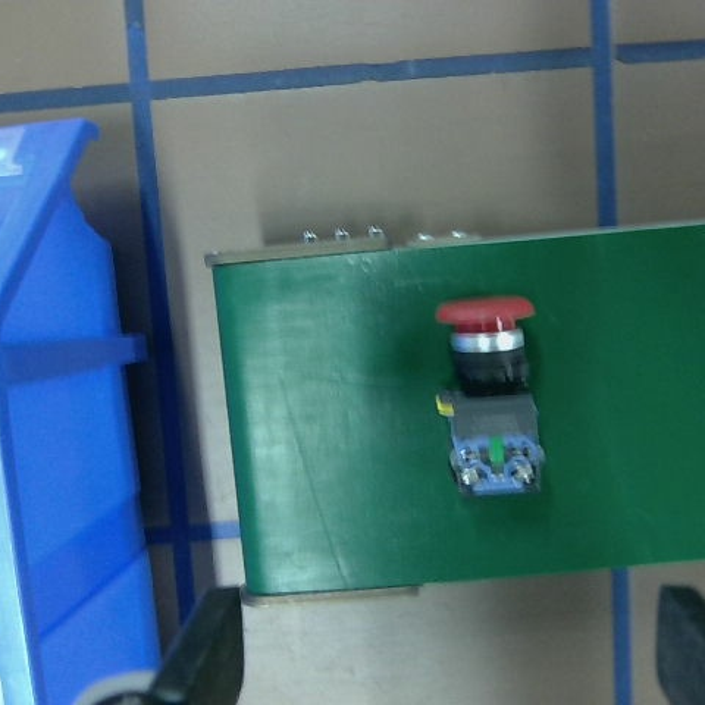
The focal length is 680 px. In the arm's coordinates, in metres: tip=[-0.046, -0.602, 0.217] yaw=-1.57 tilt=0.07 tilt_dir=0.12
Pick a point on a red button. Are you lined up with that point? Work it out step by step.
Red button: at (492, 315)
Going straight down, the gripper lands at: (437, 471)
Error right in the picture: about 0.025 m
Error up in the picture: about 0.069 m
Picture right, in the arm's axes = (cos(yaw), sin(yaw)) = (cos(-1.57), sin(-1.57)) = (0.001, -1.000)
Picture up, in the arm's axes = (-sin(yaw), cos(yaw)) = (1.000, 0.001)
Move = error right * picture right + error up * picture up = 0.025 * (0.001, -1.000) + 0.069 * (1.000, 0.001) = (0.069, -0.025) m
New position = tip + move = (-0.046, -0.602) + (0.069, -0.025) = (0.023, -0.627) m
Length of the move = sqrt(0.069^2 + (-0.025)^2) = 0.073 m
Lined up (within 0.02 m)? 0.073 >= 0.02, so no
